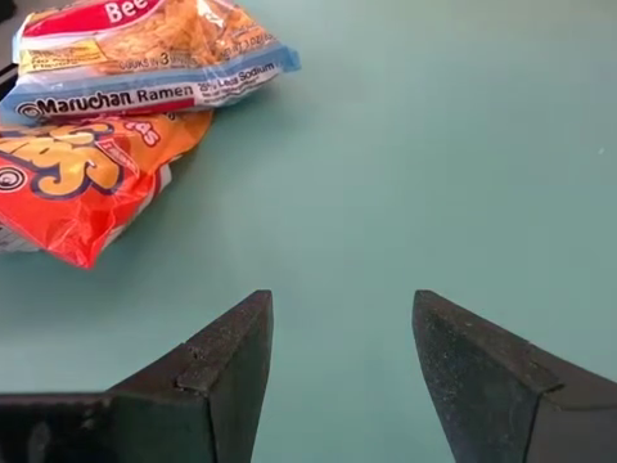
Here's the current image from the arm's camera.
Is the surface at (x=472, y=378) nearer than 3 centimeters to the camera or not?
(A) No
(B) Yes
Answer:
A
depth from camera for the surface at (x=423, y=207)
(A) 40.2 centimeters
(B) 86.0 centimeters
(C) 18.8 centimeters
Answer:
C
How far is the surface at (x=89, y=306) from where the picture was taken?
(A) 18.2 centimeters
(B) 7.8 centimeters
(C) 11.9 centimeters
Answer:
A
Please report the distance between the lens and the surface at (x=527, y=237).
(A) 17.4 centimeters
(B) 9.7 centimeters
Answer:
A
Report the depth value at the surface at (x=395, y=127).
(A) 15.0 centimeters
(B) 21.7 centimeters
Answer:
B
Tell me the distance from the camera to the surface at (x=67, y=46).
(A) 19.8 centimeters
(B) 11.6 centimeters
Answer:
A
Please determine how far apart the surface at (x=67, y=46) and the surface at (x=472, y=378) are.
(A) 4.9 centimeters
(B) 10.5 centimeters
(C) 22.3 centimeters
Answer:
C
